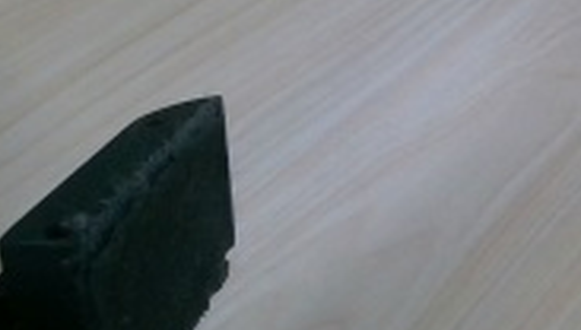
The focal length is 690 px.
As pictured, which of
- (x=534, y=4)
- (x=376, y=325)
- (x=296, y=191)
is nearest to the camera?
(x=376, y=325)

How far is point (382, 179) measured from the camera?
0.815 feet

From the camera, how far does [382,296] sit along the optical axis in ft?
0.761

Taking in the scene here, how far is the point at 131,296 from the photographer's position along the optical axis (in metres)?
0.077

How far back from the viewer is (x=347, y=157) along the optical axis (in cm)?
25.3

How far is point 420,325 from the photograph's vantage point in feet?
0.744

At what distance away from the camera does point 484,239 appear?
236 mm

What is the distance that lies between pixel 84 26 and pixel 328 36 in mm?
95

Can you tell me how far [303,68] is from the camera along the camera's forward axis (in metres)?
0.270

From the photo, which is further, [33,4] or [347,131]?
[33,4]

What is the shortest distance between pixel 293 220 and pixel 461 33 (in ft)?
0.334

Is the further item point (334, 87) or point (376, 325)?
point (334, 87)

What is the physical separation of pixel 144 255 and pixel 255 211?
16.9cm

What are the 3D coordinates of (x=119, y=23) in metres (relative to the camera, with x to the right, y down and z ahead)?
(-0.065, -0.056, 0.286)

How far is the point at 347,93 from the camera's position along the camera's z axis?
264mm

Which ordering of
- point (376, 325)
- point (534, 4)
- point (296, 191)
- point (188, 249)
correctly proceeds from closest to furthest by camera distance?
point (188, 249), point (376, 325), point (296, 191), point (534, 4)

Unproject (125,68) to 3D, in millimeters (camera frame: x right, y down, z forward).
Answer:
(-60, -37, 277)

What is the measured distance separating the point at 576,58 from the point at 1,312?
0.797 feet

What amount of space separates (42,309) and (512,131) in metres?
0.210

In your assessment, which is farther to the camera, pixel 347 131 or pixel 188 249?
pixel 347 131

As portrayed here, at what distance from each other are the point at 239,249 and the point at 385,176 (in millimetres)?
55

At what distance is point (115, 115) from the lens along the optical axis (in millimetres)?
269

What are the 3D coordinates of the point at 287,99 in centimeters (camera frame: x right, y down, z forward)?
(0.0, -2.5, 26.4)
